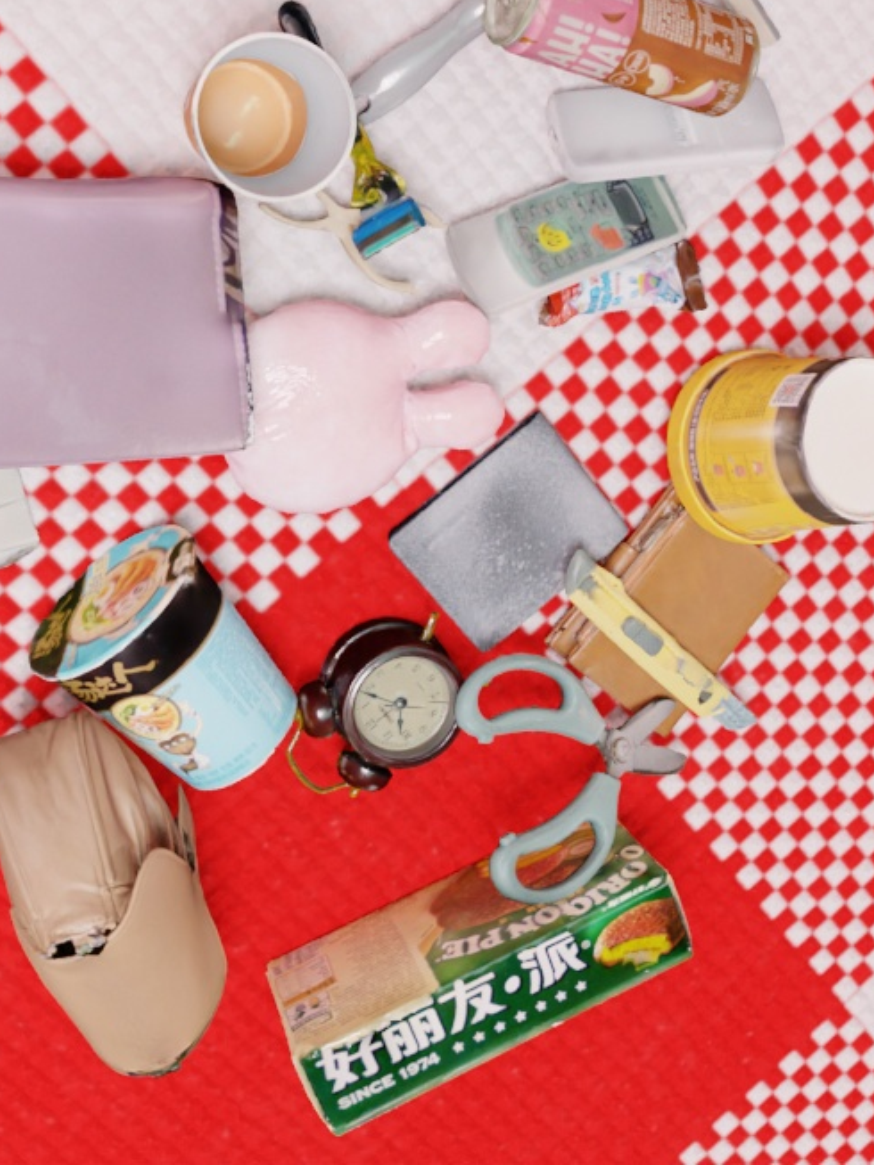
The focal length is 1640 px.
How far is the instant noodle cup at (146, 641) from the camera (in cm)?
89.7
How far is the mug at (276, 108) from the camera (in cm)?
82.6
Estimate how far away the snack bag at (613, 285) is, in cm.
95.6
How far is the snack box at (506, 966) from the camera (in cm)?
98.6
